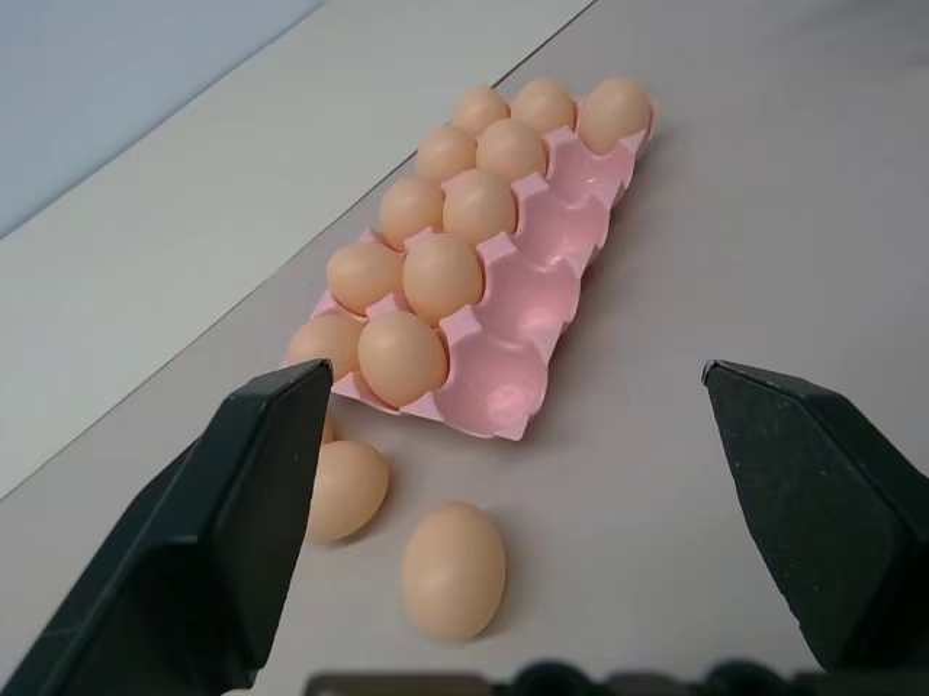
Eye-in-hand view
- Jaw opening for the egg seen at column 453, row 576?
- Roughly 0.04m.
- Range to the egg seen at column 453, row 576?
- Roughly 0.19m.
